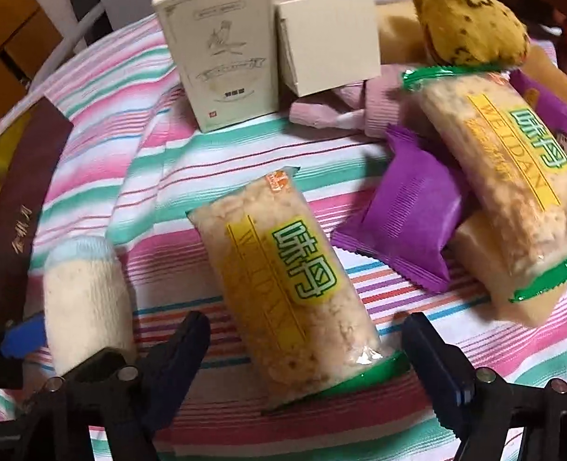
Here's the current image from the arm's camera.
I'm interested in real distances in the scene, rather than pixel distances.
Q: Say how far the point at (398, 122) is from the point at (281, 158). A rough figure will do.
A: The real-world distance between the point at (398, 122) and the point at (281, 158) is approximately 0.06 metres.
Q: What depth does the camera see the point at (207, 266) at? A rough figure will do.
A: From the viewpoint of this photo, the point at (207, 266) is 0.14 metres away.
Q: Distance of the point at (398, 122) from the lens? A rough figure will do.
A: In camera coordinates, the point at (398, 122) has a depth of 0.12 metres.
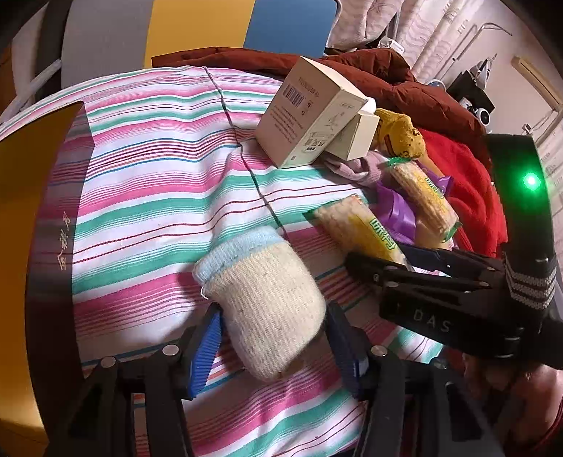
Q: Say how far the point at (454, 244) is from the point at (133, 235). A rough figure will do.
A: The real-world distance between the point at (454, 244) and the point at (133, 235) is approximately 0.37 metres.
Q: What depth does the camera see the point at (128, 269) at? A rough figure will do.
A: From the viewpoint of this photo, the point at (128, 269) is 0.11 metres away.
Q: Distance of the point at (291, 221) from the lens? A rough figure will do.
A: In camera coordinates, the point at (291, 221) has a depth of 0.17 metres.
